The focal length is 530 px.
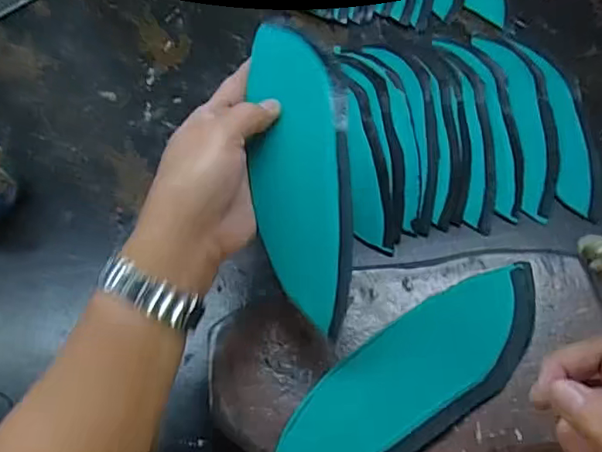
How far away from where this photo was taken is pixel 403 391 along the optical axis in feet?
1.093

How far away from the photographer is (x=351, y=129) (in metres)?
0.460

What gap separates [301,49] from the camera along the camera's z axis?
1.138 ft

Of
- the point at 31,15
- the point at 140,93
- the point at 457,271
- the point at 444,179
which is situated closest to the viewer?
the point at 457,271

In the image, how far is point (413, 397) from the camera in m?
0.331

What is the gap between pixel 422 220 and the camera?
0.426 m

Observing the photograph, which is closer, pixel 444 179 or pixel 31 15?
pixel 444 179

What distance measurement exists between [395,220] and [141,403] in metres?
0.240

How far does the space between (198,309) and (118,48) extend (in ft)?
1.222

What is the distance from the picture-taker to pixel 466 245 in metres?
0.420

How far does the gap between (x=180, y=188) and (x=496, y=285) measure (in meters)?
0.229

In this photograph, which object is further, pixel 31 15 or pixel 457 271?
pixel 31 15

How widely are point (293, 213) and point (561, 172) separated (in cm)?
25.6

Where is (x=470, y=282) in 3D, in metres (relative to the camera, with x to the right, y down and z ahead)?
(0.119, 0.039, 0.371)

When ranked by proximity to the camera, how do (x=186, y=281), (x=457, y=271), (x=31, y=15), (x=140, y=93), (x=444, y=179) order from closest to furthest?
(x=186, y=281) < (x=457, y=271) < (x=444, y=179) < (x=140, y=93) < (x=31, y=15)

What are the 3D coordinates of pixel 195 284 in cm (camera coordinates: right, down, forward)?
(-5.8, 3.2, 29.0)

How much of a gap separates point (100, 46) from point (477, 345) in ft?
1.566

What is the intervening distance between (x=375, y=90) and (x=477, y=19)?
17.0 centimetres

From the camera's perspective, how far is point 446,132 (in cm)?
46.0

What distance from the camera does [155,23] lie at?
0.580 meters

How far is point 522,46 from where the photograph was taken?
53.0 centimetres

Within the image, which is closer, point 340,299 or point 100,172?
point 340,299

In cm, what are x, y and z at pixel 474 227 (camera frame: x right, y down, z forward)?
(13.9, 0.1, 42.5)
